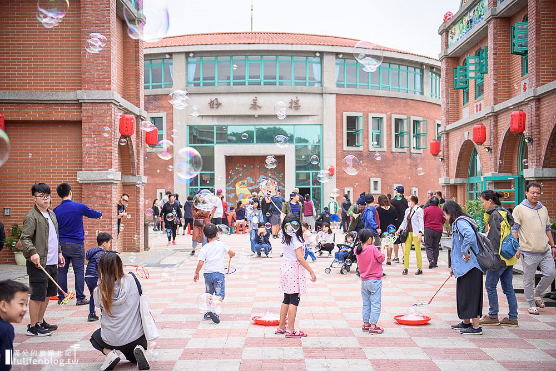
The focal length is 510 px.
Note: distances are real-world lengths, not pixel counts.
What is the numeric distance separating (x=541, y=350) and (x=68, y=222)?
22.8 feet

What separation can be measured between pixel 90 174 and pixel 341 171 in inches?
832

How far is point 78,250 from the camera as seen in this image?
8312mm

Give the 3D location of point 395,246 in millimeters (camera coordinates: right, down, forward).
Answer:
(3284, 1708, 14281)

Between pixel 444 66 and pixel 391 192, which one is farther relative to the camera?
pixel 391 192

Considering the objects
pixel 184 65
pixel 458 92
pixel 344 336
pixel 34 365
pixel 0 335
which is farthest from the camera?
pixel 184 65

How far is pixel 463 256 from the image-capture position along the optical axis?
674cm

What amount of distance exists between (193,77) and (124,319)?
92.3ft

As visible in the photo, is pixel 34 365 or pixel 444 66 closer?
pixel 34 365

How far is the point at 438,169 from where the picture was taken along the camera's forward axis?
38.7 metres

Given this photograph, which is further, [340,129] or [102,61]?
[340,129]

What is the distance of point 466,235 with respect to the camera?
22.2ft

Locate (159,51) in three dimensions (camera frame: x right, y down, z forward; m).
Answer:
(-7.38, -8.39, 31.80)

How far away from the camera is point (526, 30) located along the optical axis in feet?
50.2

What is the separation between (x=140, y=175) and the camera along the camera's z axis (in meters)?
17.0

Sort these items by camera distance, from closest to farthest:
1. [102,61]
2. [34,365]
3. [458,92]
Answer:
[34,365] < [102,61] < [458,92]

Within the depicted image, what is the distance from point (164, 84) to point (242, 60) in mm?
5216

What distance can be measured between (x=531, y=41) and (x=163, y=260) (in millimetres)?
12484

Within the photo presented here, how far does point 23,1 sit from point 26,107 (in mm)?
2855

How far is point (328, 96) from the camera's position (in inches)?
1271

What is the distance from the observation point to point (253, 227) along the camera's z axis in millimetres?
15539

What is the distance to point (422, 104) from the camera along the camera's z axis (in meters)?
35.7

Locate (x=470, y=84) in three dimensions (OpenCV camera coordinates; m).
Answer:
(7.98, -4.18, 21.08)
